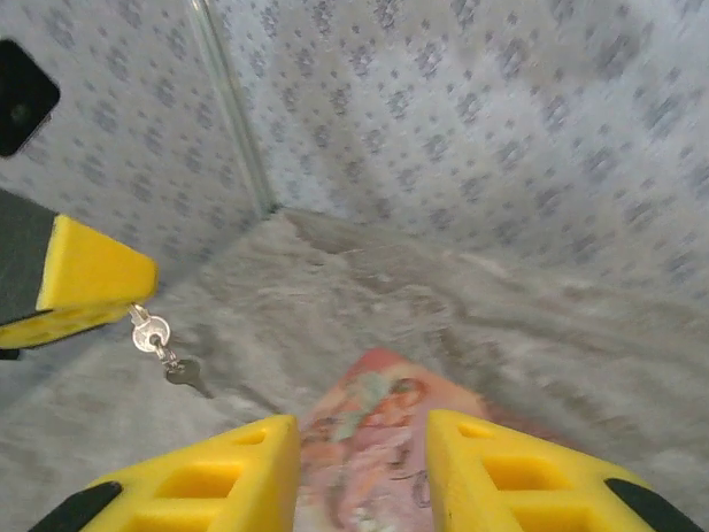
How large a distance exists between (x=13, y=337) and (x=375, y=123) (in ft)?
2.13

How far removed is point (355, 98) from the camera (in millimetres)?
732

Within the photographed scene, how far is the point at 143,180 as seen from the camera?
0.79 meters

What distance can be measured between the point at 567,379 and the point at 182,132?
2.469 feet

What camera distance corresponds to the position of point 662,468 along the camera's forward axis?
1.382 feet

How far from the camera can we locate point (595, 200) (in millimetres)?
596

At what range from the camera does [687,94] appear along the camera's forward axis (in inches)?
18.69

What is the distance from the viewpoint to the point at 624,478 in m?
0.06

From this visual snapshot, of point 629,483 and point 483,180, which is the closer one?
point 629,483

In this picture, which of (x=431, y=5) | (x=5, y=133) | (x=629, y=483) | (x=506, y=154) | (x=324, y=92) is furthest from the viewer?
(x=324, y=92)

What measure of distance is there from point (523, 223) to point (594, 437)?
1.077 ft

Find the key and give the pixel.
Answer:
[186,371]

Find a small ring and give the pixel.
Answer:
(167, 356)

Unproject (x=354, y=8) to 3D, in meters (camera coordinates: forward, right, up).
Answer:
(0.642, 0.000, 0.372)

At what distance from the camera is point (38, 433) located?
0.60m

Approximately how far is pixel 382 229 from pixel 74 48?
0.56 m

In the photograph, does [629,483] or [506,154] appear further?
[506,154]

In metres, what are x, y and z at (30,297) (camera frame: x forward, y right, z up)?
(0.152, -0.110, -0.011)

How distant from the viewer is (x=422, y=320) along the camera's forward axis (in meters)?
0.63
